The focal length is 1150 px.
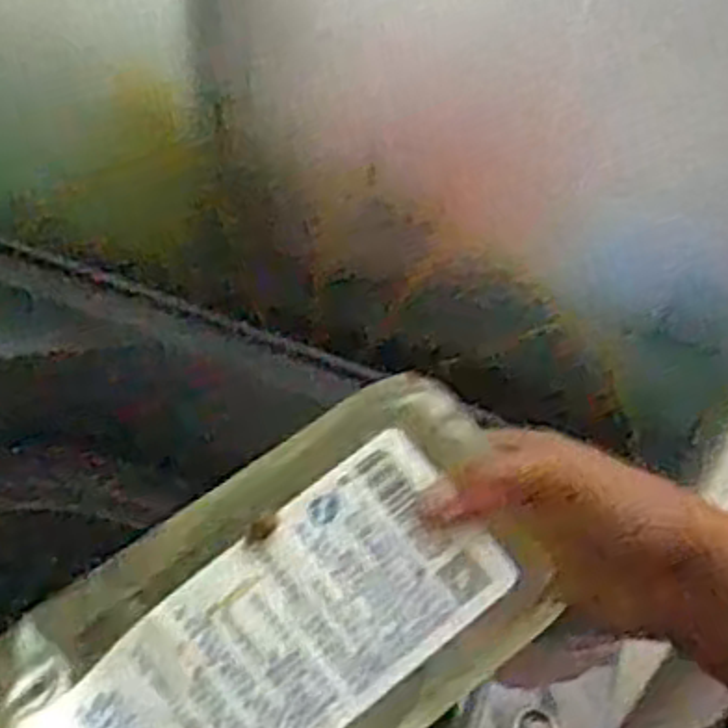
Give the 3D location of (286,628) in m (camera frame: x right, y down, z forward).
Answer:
(-0.026, 0.088, 0.377)

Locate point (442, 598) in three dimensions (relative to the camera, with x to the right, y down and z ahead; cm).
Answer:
(2.7, 8.0, 38.4)

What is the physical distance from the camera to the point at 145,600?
385 mm

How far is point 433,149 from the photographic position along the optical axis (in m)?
0.657

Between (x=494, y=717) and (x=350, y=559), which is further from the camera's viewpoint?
(x=494, y=717)

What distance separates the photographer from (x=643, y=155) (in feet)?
2.031

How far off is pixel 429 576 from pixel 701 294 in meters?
0.332

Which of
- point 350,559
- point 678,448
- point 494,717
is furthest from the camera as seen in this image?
point 678,448

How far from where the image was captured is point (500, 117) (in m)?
0.637

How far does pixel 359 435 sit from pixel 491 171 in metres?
0.289

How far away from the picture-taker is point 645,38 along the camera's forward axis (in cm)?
58.3

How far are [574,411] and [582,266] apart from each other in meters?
0.090

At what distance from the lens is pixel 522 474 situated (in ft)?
1.236

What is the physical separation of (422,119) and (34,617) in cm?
37.6

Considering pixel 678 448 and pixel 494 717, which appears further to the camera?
pixel 678 448

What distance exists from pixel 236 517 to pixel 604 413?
0.349m

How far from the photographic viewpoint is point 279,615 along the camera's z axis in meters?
0.379

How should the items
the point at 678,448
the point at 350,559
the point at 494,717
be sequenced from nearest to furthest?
the point at 350,559, the point at 494,717, the point at 678,448

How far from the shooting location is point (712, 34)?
1.858 feet

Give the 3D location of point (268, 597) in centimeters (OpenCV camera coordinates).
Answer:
(-3.2, 7.9, 38.1)

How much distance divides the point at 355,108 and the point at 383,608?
1.155ft

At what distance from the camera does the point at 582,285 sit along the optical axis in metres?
0.671
